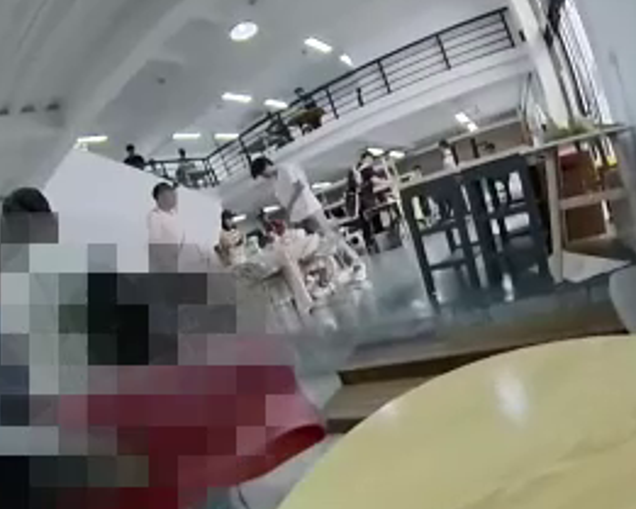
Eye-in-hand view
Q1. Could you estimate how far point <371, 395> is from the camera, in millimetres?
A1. Approx. 1761 millimetres

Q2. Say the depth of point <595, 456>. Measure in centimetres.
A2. Approx. 22.1 centimetres

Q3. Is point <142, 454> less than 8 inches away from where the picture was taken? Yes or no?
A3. Yes

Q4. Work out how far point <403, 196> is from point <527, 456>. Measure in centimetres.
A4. Approx. 228.8 centimetres

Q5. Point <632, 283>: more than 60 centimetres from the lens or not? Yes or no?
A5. Yes

